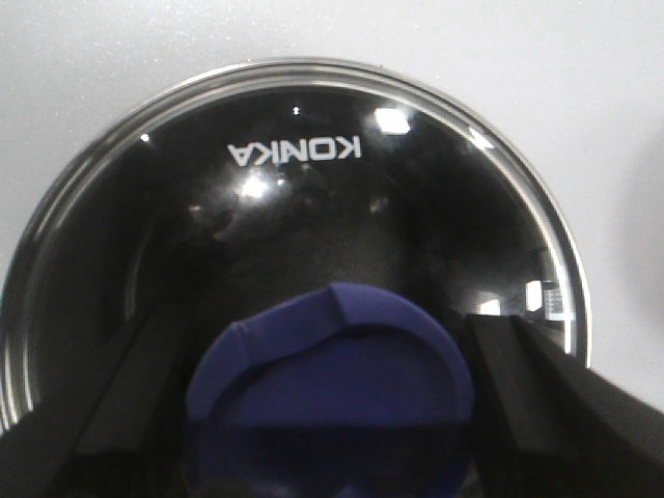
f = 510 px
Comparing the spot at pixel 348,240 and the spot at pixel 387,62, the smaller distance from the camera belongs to the spot at pixel 348,240.
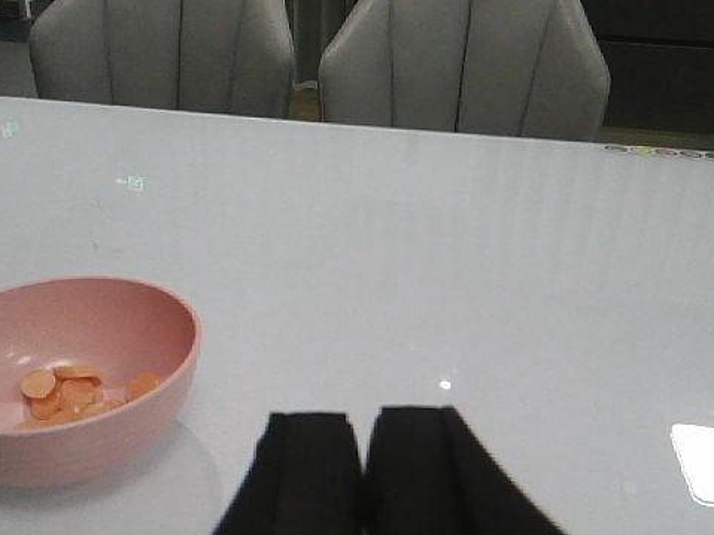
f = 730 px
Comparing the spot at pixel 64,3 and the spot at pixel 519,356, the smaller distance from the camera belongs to the spot at pixel 519,356.
